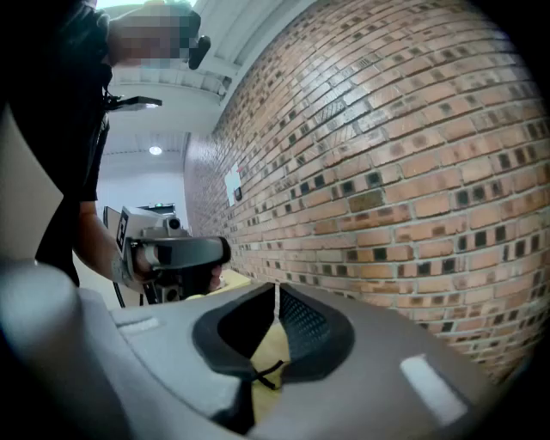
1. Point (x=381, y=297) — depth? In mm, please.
342mm
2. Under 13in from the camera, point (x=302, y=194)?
nope
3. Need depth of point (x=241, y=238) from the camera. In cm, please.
102cm
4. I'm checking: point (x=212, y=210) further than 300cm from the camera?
nope
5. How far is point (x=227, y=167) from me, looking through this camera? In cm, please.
109cm
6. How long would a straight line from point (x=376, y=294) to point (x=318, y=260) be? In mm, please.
265mm
